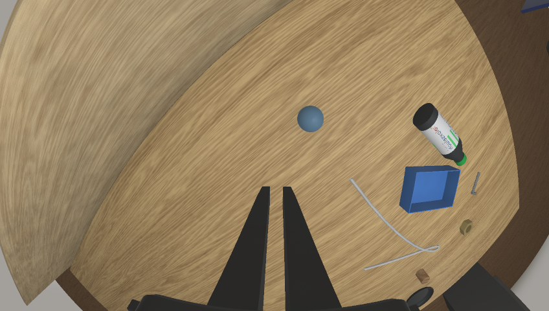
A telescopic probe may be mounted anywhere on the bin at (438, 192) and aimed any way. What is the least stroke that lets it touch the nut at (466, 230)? 0.144 meters.
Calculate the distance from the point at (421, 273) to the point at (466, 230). 0.178 meters.
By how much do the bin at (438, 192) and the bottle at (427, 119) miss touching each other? 0.006 meters.
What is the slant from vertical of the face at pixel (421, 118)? 0°.
